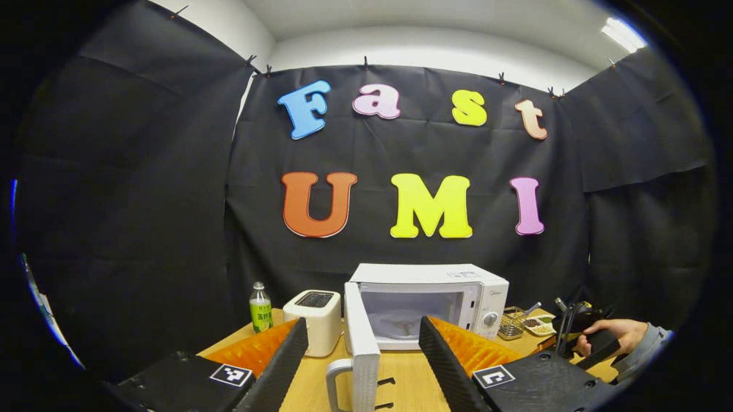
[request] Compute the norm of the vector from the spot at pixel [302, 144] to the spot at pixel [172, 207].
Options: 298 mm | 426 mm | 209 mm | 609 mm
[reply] 609 mm
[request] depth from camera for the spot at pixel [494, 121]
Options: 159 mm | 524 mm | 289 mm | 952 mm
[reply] 952 mm
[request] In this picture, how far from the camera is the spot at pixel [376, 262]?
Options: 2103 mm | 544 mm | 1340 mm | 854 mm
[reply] 854 mm
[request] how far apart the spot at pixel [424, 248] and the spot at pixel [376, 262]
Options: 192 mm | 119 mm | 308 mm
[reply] 192 mm
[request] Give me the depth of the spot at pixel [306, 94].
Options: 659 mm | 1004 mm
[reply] 1004 mm
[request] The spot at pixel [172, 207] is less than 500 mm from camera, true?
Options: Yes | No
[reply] No
